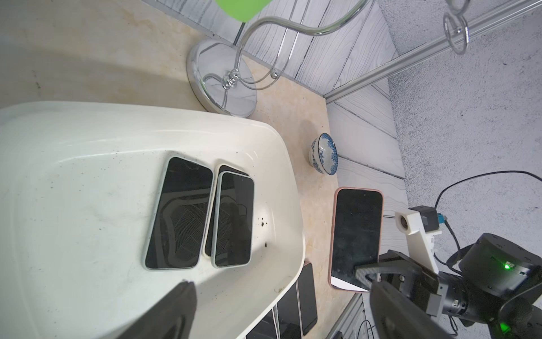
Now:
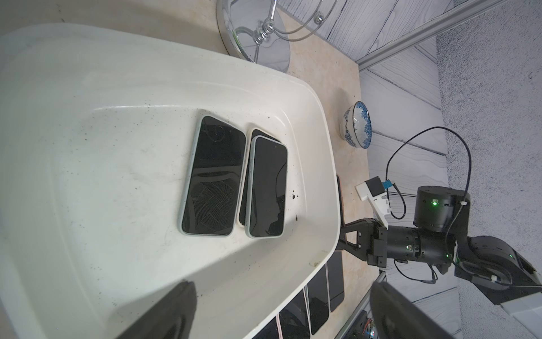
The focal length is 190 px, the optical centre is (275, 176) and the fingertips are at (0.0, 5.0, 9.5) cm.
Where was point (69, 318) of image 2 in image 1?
out of view
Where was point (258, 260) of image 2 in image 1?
[225, 289]
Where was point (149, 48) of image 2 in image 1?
[119, 112]
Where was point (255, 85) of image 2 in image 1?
[219, 129]
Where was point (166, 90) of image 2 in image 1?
[134, 138]
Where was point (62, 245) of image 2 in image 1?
[18, 292]
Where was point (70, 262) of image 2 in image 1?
[25, 307]
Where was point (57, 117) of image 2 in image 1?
[23, 171]
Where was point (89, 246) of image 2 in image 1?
[47, 290]
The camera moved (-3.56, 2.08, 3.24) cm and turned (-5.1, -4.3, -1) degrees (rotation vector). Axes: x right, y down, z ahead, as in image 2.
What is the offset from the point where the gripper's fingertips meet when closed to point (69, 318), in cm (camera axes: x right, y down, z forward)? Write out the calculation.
In image 1: out of view, so can't triangulate
Depth ≈ 15.6 cm
Right of the camera ≈ -17.2 cm
Down from the camera ≈ 10.9 cm
Offset = (right, down, depth) − fingertips = (-17.2, 10.9, 15.6) − (0.0, 5.0, 9.5) = (-17.2, 5.9, 6.1) cm
Would the fingertips close on that exact spot? no
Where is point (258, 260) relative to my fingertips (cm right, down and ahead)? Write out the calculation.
In image 1: (225, 289)
Lens distortion: small
Without the rotation = (225, 289) rotated by (5.1, 4.3, 1) degrees = (240, 265)
Disparity in x = 240 − 258 = -18 px
Pixels from centre = 240 − 275 = -35 px
Depth = (focal length × move right − pixels from centre × move ahead) ÷ disparity = (190 × (-3.56) − (-35) × 3.24) ÷ (-18) = (-676.4 − (-113.4)) ÷ (-18) = -563 ÷ (-18) = 31.3 cm
Right of the camera ≈ -3.0 cm
Down from the camera ≈ 12.9 cm
Offset = (right, down, depth) − fingertips = (-3.0, 12.9, 31.3) − (0.0, 5.0, 9.5) = (-3.0, 7.9, 21.8) cm
Would the fingertips close on that exact spot? no
